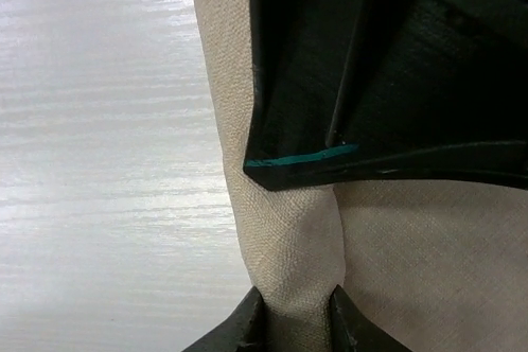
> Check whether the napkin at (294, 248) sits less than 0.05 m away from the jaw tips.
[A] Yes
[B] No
A
